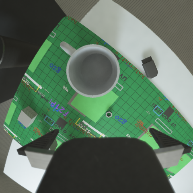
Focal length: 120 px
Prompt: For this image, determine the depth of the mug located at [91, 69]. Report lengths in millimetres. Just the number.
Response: 240

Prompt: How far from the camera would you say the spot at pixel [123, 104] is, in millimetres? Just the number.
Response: 258

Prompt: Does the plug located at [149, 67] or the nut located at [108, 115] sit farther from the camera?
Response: nut

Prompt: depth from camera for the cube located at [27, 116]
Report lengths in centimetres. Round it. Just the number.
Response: 24

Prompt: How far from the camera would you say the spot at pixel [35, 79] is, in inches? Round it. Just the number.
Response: 10

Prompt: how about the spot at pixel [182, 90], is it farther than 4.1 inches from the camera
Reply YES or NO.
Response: YES

